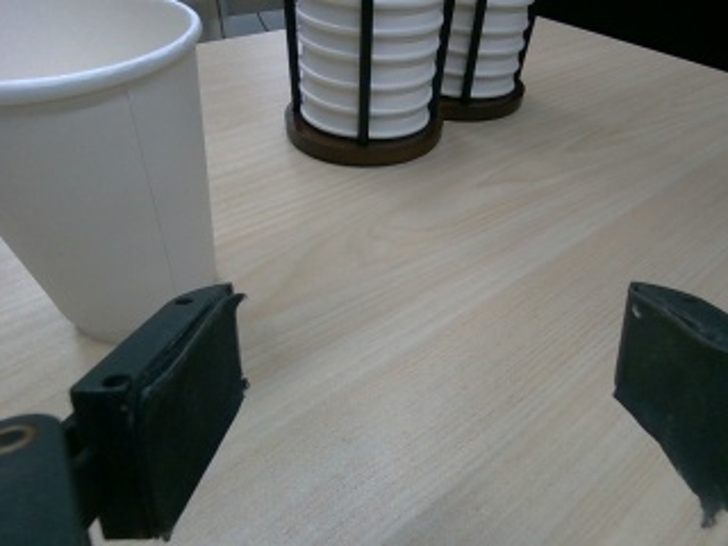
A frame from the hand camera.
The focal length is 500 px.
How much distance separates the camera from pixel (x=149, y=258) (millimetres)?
About 170 mm.
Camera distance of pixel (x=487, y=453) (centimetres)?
About 16.0 cm.
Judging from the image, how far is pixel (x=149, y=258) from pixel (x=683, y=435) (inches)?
About 6.2 in.
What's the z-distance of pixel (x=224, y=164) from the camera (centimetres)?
About 30.0 cm.
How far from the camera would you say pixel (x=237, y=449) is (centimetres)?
About 16.2 cm.
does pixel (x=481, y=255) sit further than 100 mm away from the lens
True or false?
True.
